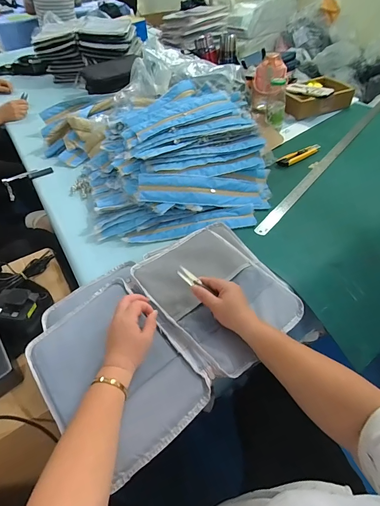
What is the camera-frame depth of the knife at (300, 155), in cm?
96.1
